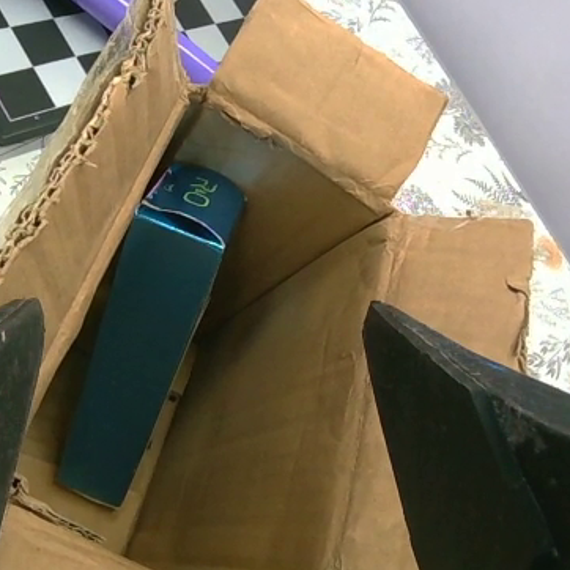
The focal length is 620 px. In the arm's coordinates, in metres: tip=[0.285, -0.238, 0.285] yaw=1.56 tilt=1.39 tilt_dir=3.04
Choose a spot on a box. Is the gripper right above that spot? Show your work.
Box: at (265, 504)
Going straight down, the gripper lands at: (2, 461)
Error right in the picture: about 0.076 m
Error up in the picture: about -0.031 m
Picture right, in the arm's axes = (cos(yaw), sin(yaw)) = (cos(1.56), sin(1.56)) = (0.011, 1.000)
Picture up, in the arm's axes = (-sin(yaw), cos(yaw)) = (-1.000, 0.011)
Move = error right * picture right + error up * picture up = 0.076 * (0.011, 1.000) + (-0.031) * (-1.000, 0.011) = (0.032, 0.076) m
Target = tip + move = (0.285, -0.238) + (0.032, 0.076) = (0.317, -0.162) m
Length of the move = sqrt(0.032^2 + 0.076^2) = 0.082 m
Lined up (within 0.02 m)? 0.082 >= 0.02, so no
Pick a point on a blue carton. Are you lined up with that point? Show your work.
Blue carton: at (181, 229)
Going straight down, the gripper lands at: (2, 461)
Error right in the picture: about 0.025 m
Error up in the picture: about 0.065 m
Picture right, in the arm's axes = (cos(yaw), sin(yaw)) = (cos(1.56), sin(1.56)) = (0.011, 1.000)
Picture up, in the arm's axes = (-sin(yaw), cos(yaw)) = (-1.000, 0.011)
Move = error right * picture right + error up * picture up = 0.025 * (0.011, 1.000) + 0.065 * (-1.000, 0.011) = (-0.065, 0.026) m
Target = tip + move = (0.285, -0.238) + (-0.065, 0.026) = (0.220, -0.212) m
Length of the move = sqrt((-0.065)^2 + 0.026^2) = 0.070 m
Lined up (within 0.02 m)? 0.070 >= 0.02, so no
